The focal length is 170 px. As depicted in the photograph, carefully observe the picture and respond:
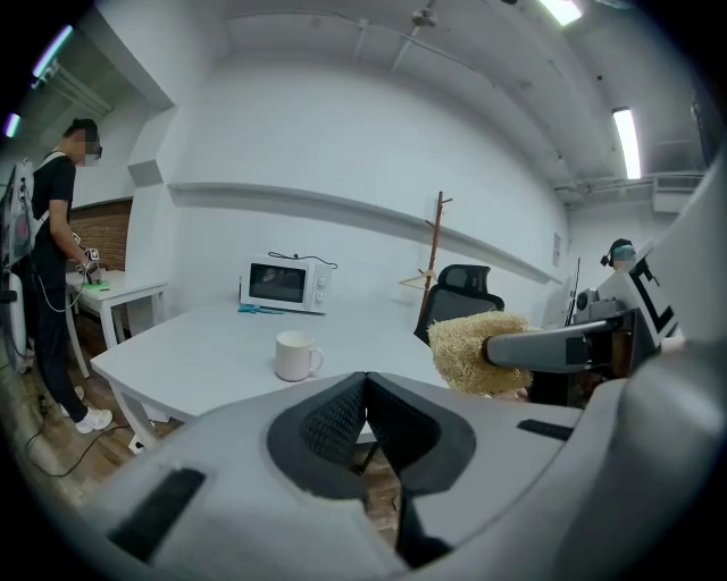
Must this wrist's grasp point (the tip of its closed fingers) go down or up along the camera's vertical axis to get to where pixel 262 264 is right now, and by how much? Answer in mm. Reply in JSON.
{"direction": "up", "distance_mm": 163}

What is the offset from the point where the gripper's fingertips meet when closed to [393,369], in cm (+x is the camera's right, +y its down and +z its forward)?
(7.6, 17.6, 34.5)

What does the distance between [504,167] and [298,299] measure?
248.7 cm

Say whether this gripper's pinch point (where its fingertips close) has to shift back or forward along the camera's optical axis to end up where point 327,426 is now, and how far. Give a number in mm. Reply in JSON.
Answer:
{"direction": "back", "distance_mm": 42}

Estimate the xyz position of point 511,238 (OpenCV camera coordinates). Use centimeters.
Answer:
(166.0, -56.0, 153.2)

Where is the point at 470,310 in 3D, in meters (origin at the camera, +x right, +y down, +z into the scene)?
(0.564, 0.115, 0.815)

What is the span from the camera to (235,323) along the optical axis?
1.750 feet

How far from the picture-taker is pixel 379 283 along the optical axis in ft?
4.53

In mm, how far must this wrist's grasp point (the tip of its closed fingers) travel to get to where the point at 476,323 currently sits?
89

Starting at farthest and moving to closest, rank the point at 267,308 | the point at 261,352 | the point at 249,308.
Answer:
the point at 267,308
the point at 249,308
the point at 261,352

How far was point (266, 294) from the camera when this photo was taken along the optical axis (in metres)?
0.74

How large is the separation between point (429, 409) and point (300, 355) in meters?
0.32

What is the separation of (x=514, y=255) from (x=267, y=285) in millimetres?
2341

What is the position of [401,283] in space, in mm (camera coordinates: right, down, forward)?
(306, -45, 1371)

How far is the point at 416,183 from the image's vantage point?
1187 millimetres

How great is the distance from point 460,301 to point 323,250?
0.98m

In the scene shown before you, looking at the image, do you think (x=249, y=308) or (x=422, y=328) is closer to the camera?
(x=249, y=308)

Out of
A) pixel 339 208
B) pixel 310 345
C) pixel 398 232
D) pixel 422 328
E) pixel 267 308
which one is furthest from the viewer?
pixel 398 232

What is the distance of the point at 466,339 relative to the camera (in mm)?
123

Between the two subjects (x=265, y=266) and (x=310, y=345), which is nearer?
(x=310, y=345)

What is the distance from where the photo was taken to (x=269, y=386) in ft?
0.98

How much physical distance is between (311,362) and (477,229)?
1.73 metres

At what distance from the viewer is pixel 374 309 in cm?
139.4

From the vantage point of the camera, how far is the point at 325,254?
1245 millimetres

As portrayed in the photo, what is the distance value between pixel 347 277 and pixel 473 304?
877 mm

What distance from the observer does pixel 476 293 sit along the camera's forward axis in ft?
2.62

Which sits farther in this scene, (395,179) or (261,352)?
(395,179)
